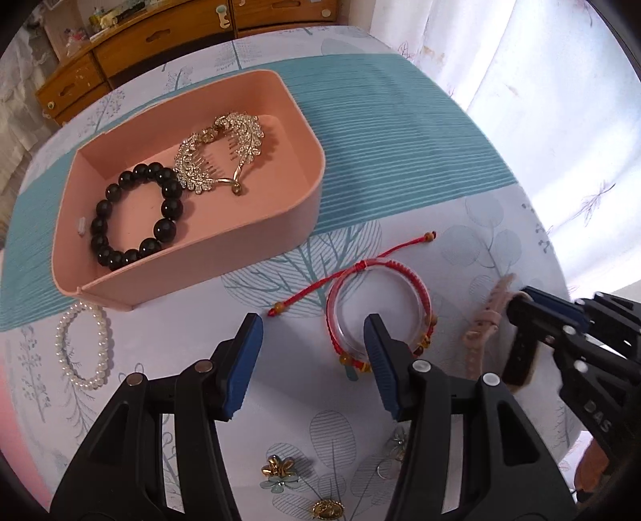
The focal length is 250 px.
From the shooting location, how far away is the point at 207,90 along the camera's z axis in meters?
0.141

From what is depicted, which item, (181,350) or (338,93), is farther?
(338,93)

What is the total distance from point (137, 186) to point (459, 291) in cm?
24.7

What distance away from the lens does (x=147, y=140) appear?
0.152m

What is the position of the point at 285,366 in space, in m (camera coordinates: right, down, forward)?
(-0.015, 0.060, 0.119)

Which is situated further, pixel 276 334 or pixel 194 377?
pixel 276 334

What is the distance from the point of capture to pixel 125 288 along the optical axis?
0.331ft

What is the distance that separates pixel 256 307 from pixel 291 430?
0.237ft

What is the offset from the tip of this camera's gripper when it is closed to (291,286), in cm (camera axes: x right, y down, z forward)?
(-1.3, -1.6, 0.4)

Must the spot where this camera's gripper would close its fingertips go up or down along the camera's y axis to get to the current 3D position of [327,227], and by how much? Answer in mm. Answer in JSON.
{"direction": "up", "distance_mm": 49}

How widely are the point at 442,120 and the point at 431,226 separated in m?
0.127

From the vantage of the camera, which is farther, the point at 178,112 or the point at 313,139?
the point at 178,112

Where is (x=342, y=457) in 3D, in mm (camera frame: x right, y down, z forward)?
(16, 113, 100)

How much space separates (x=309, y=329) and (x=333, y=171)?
10.4cm

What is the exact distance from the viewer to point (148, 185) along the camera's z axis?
0.513 feet

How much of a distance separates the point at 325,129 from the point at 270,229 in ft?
0.376

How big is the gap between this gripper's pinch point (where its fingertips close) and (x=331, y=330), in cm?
1.2

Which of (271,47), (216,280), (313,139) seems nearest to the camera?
(313,139)

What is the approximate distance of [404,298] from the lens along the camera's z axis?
0.133 meters

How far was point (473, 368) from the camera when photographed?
0.102 meters

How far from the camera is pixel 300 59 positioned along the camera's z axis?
226mm

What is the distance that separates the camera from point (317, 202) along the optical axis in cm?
12.0

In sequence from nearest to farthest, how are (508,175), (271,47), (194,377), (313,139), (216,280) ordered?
(194,377) → (313,139) → (216,280) → (508,175) → (271,47)

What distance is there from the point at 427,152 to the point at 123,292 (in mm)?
232

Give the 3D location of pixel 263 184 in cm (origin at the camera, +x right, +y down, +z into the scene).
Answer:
(-3.4, -4.4, 15.6)

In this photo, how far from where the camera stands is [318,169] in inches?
4.53

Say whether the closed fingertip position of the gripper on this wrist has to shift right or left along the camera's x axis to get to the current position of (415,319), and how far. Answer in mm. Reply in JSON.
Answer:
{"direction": "right", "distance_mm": 57}
